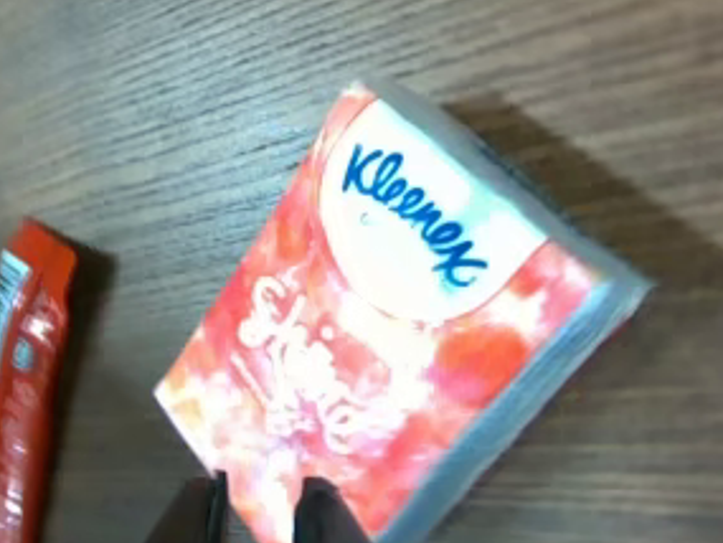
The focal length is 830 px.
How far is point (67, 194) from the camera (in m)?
0.217
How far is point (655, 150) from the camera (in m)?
0.131
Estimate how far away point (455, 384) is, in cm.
11.9
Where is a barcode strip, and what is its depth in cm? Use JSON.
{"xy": [8, 267], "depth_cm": 22.1}
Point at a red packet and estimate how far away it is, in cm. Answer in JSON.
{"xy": [422, 300], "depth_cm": 12.2}
